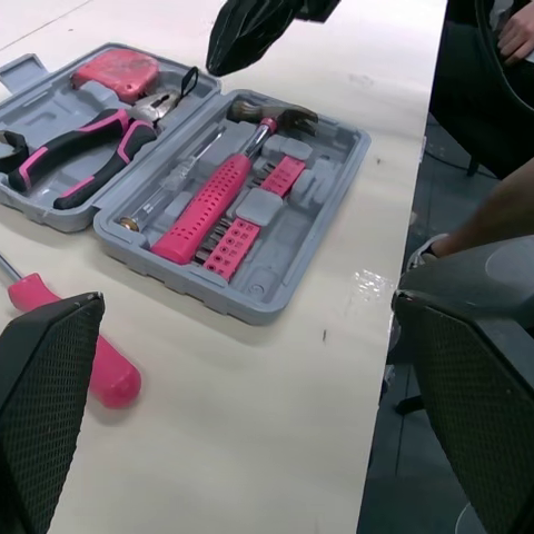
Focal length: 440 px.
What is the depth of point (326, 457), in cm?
19.1
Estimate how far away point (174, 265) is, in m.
0.23
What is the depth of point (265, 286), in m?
0.24
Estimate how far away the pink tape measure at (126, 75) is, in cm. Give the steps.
Actual span ≈ 6.1 cm
Endpoints: (84, 63), (154, 83)
Span in the image = √((154 - 84)² + (83 - 63)²) = 73 px
Depth = focal length × actual span / span in the image = 440 × 6.1 / 73 = 36.8 cm
